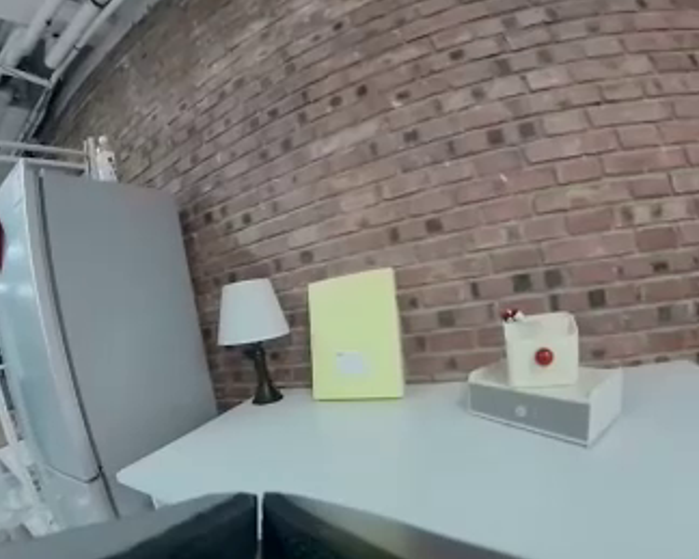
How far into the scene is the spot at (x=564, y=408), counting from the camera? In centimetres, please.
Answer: approx. 45.5 centimeters
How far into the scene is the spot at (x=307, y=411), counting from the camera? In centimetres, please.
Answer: approx. 76.8 centimeters
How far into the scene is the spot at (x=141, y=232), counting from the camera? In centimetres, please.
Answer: approx. 88.0 centimeters
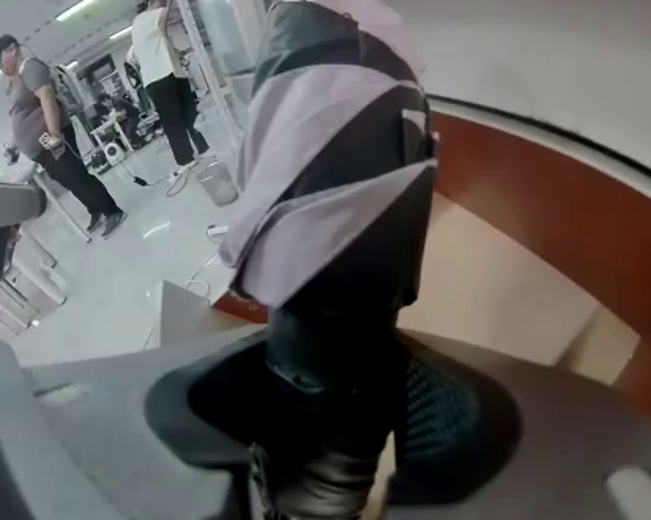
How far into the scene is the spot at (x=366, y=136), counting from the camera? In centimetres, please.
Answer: approx. 5.5 centimeters
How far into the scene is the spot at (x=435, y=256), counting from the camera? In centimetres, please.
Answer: approx. 23.6 centimeters
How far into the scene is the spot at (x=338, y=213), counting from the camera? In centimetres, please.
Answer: approx. 5.6 centimeters
